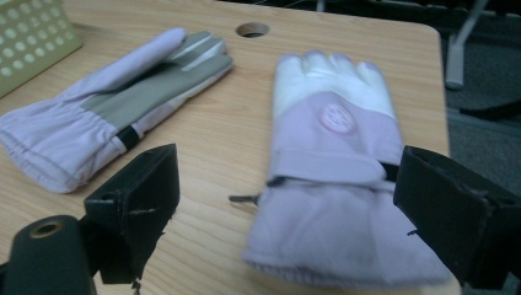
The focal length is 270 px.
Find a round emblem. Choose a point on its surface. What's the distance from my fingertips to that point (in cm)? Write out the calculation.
Where the fingertips would meet: pixel (281, 162), depth ≈ 11.2 cm
Round emblem: pixel (334, 117), depth ≈ 20.9 cm
Ahead = object depth - fingertip depth = 20.9 - 11.2 = 9.7 cm
Right of the fingertips ≈ 5.0 cm
Down from the fingertips ≈ -3.0 cm
Straight-line distance = √(ahead² + right² + down²) = √(9.7² + 5.0² + (-3.0)²) = 11.3 cm
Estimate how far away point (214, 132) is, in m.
0.259
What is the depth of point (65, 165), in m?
0.200
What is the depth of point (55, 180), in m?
0.202
